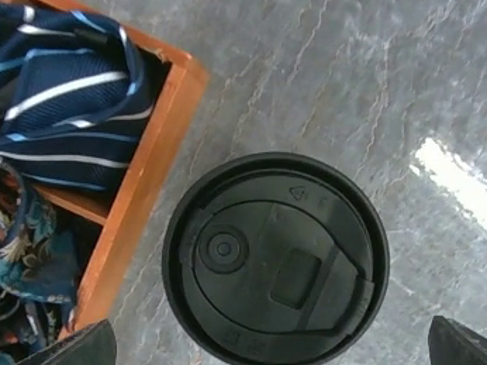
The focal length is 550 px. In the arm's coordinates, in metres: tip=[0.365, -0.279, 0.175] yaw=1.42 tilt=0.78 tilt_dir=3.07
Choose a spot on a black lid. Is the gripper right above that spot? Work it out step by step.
Black lid: at (276, 244)
Spot straight below the gripper: (284, 297)
Error right in the picture ≈ -0.002 m
Error up in the picture ≈ 0.020 m
Picture right, in the arm's axes = (cos(yaw), sin(yaw)) = (cos(1.42), sin(1.42)) = (0.150, 0.989)
Picture up, in the arm's axes = (-sin(yaw), cos(yaw)) = (-0.989, 0.150)
Move = error right × picture right + error up × picture up = -0.002 × (0.150, 0.989) + 0.020 × (-0.989, 0.150) = (-0.020, 0.001) m
Goal = tip + move = (0.365, -0.279) + (-0.020, 0.001) = (0.345, -0.278) m
Length of the move = √((-0.020)² + 0.001²) = 0.02002 m
Lined up (within 0.02 m)? 0.02002 ≥ 0.02, so no
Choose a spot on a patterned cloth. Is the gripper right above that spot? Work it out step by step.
Patterned cloth: at (41, 89)
Spot straight below the gripper: (284, 297)
Error right in the picture ≈ -0.105 m
Error up in the picture ≈ 0.083 m
Picture right, in the arm's axes = (cos(yaw), sin(yaw)) = (cos(1.42), sin(1.42)) = (0.150, 0.989)
Picture up, in the arm's axes = (-sin(yaw), cos(yaw)) = (-0.989, 0.150)
Move = error right × picture right + error up × picture up = -0.105 × (0.150, 0.989) + 0.083 × (-0.989, 0.150) = (-0.098, -0.091) m
Goal = tip + move = (0.365, -0.279) + (-0.098, -0.091) = (0.267, -0.370) m
Length of the move = √((-0.098)² + (-0.091)²) = 0.134 m
Lined up (within 0.02 m)? 0.134 ≥ 0.02, so no
